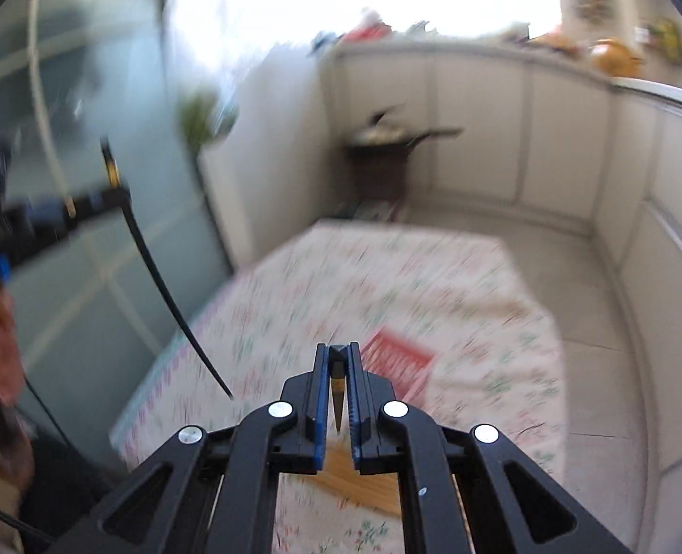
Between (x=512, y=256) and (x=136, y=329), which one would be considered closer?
(x=136, y=329)

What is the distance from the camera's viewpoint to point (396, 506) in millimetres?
234

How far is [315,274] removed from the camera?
563 mm

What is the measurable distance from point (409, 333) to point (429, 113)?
1.008 m

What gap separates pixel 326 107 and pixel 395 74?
326mm

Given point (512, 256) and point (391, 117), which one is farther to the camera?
point (391, 117)

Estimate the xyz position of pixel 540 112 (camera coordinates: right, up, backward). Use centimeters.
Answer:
(78.8, 65.5, -80.7)

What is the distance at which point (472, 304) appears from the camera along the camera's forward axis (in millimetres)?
447

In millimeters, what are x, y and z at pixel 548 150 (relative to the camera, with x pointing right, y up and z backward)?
(852, 523, -888)

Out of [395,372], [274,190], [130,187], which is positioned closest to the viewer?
[395,372]

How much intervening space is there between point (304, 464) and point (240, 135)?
2.623 feet

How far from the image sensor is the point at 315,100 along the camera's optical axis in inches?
38.26

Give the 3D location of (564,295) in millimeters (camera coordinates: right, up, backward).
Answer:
(756, -57, -771)

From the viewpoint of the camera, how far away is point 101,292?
334 millimetres

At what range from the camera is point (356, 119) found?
1.165 meters

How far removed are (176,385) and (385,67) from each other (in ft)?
4.173

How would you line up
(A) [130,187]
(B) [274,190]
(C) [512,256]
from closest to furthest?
(A) [130,187] → (B) [274,190] → (C) [512,256]

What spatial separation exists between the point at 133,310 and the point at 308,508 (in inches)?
15.82

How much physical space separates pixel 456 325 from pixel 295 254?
36.8 cm

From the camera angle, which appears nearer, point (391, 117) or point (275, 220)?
point (275, 220)

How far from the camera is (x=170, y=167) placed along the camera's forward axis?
17.09 inches

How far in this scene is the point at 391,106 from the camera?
1.072 m

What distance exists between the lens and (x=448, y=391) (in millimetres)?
342
